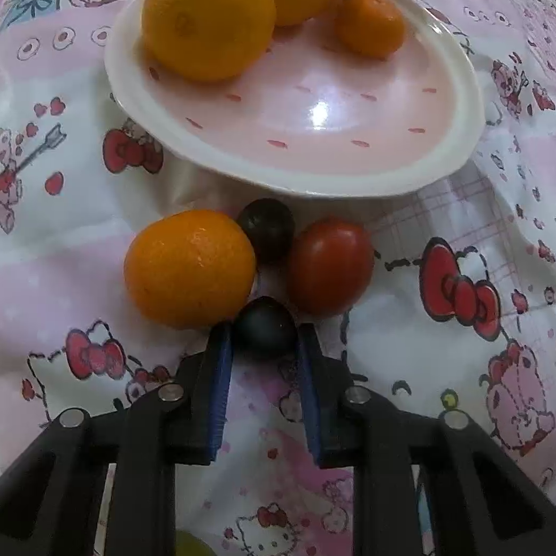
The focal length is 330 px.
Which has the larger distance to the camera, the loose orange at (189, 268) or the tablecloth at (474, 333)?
the tablecloth
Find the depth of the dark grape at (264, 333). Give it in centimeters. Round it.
~11 cm
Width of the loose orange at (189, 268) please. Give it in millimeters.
~42 mm
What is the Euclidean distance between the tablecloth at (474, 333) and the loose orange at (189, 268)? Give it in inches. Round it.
~5 in
